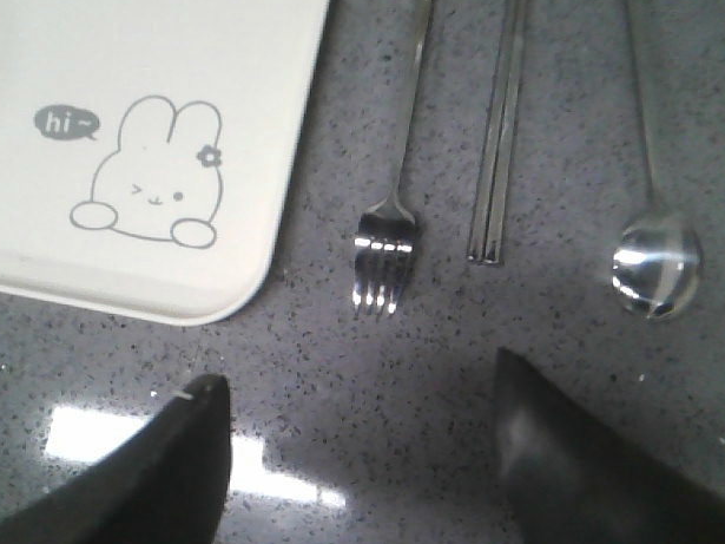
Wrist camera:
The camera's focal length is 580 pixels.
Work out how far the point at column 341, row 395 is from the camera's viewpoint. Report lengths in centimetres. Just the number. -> 24.8
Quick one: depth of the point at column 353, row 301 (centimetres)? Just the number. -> 25.4
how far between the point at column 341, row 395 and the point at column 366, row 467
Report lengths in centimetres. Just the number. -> 3.0
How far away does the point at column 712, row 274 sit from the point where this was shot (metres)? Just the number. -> 0.253
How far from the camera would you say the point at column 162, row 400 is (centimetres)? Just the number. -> 24.9
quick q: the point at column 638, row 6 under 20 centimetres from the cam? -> no
